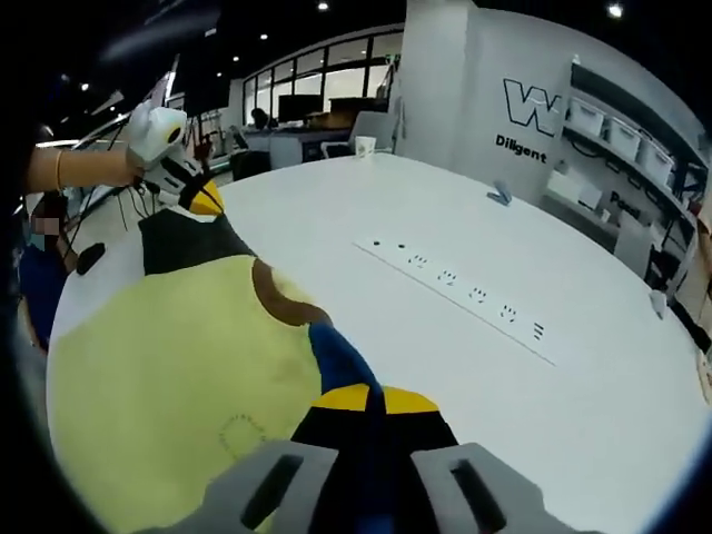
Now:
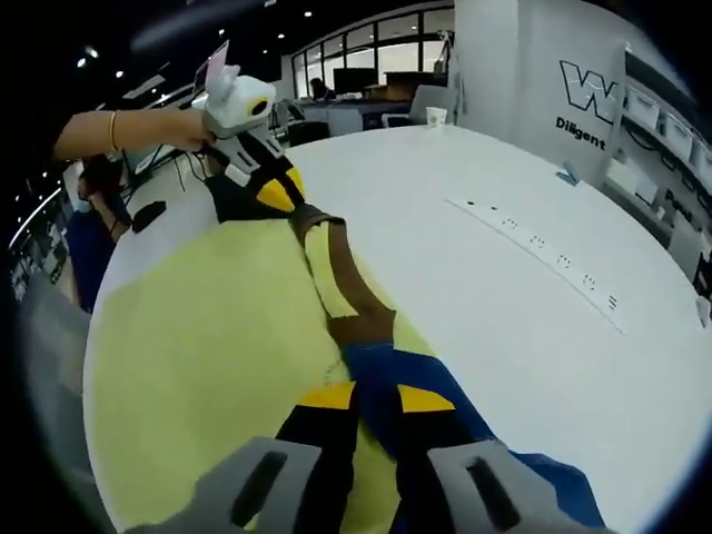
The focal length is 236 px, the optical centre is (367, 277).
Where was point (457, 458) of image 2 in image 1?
on the gripper
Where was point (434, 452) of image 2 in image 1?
on the gripper
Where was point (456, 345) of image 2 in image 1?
hidden
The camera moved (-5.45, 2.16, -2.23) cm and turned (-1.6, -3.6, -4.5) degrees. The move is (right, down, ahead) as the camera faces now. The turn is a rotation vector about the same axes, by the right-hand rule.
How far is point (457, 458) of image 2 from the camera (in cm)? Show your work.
Match in image 1: it moves with the camera, so can't triangulate
Depth by eye ≈ 5.0 cm
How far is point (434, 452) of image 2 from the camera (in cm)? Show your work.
Match in image 1: it moves with the camera, so can't triangulate
Depth by eye ≈ 5.6 cm
